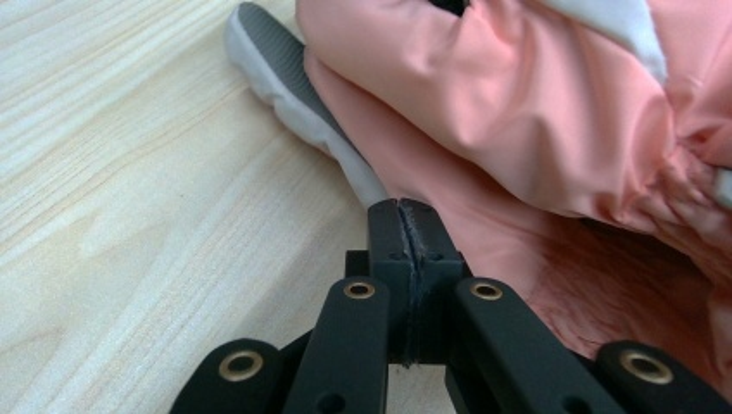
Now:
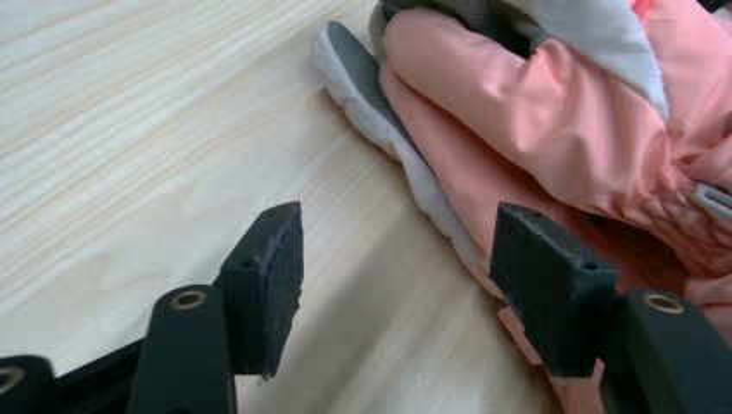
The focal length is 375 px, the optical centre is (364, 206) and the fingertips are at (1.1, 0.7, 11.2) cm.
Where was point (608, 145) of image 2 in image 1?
[583, 126]
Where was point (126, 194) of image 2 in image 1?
[8, 236]
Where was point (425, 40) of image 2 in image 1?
[334, 9]
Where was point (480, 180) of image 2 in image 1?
[437, 179]
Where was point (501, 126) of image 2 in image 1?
[436, 112]
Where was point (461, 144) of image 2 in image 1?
[408, 139]
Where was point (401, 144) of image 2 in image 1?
[337, 143]
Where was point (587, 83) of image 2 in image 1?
[546, 39]
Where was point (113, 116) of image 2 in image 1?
out of view
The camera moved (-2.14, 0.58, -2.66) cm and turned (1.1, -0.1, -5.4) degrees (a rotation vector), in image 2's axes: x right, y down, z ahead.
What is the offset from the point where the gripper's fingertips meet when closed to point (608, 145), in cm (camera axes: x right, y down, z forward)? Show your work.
In image 1: (583, 126)
Lens distortion: small, but the parallax is too slight for a reliable depth
Depth ≈ 11.1 cm
Right of the camera = (x − centre x) × depth / focal length = (608 − 364) × 11.1 / 375 = 7.2 cm
Down from the camera = (y − centre y) × depth / focal length = (145 − 206) × 11.1 / 375 = -1.8 cm
From the fingertips = (right, down, depth) − fingertips = (7.2, -1.8, 11.1) − (1.1, 0.7, 11.2) = (6.1, -2.5, -0.1) cm
Between the fingers? no
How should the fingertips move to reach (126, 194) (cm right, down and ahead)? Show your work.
In image 1: (8, 236)
Lens distortion: small
With the camera's turn undone = (8, 236) rotated by (-1.1, 0.1, 5.4) degrees = (7, 210)
Disparity in x = 7 − 126 = -119 px
Pixels from centre = 7 − 364 = -357 px
Depth = (focal length × move right − pixels from centre × move ahead) / disparity = (375 × (-2.14) − (-357) × (-2.66)) / (-119) = (-802.5 − 949.62) / (-119) = -1752.12 / (-119) = 14.7 cm
Right of the camera = (x − centre x) × depth / focal length = (126 − 364) × 14.7 / 375 = -9.3 cm
Down from the camera = (y − centre y) × depth / focal length = (194 − 206) × 14.7 / 375 = -0.5 cm
From the fingertips = (right, down, depth) − fingertips = (-9.3, -0.5, 14.7) − (1.1, 0.7, 11.2) = (-10.4, -1.2, 3.5) cm
Between the fingers? no
